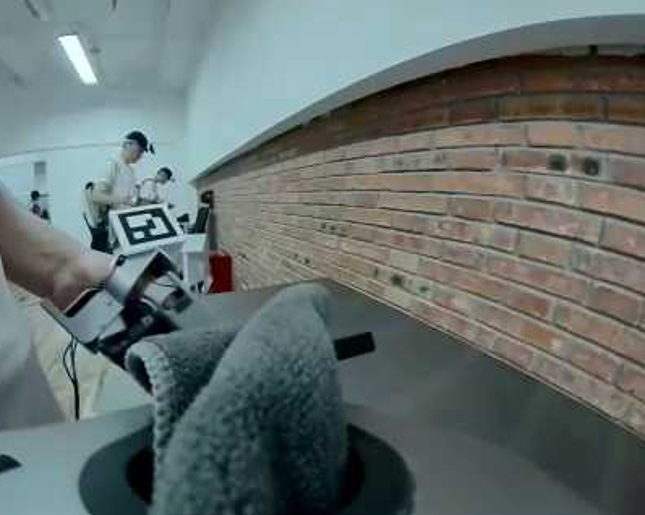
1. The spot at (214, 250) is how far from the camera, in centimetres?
280.1 cm
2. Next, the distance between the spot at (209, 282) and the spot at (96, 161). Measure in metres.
3.044 m
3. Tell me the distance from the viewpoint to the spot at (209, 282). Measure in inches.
87.3 in
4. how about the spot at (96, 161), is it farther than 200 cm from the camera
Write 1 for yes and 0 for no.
1
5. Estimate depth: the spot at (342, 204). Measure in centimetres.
98.0 cm
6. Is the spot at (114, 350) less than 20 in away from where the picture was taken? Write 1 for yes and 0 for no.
1
